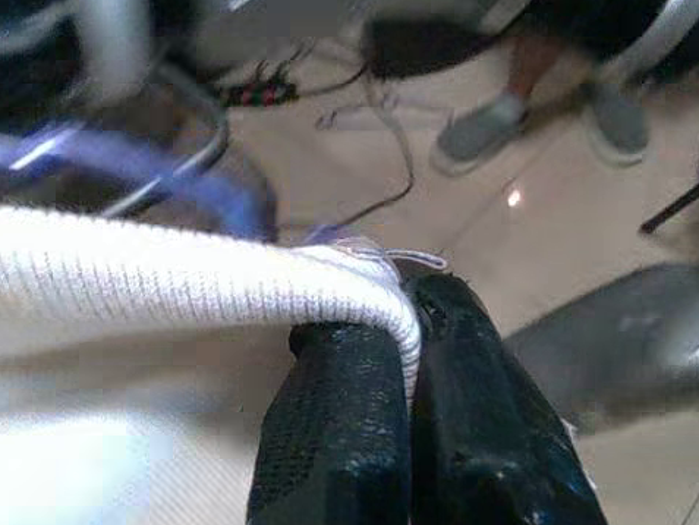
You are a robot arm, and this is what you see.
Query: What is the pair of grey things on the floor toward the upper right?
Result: Shoes
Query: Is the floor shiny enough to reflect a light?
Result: Yes, it is
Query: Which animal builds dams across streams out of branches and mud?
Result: A beaver
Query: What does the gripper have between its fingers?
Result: It is pinching a piece of white ribbed fabric.
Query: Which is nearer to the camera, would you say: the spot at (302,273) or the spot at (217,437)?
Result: The spot at (302,273).
